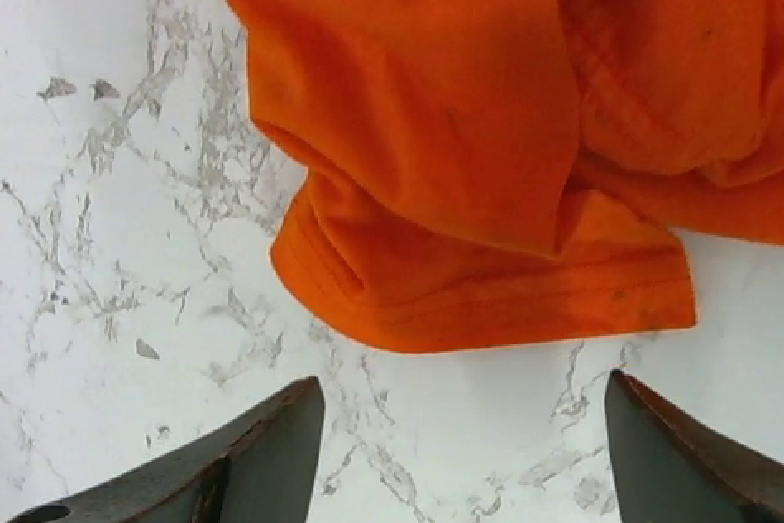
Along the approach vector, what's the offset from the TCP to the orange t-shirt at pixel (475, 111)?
Around 41 mm to go.
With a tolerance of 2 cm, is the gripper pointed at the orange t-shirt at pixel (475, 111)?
Nope
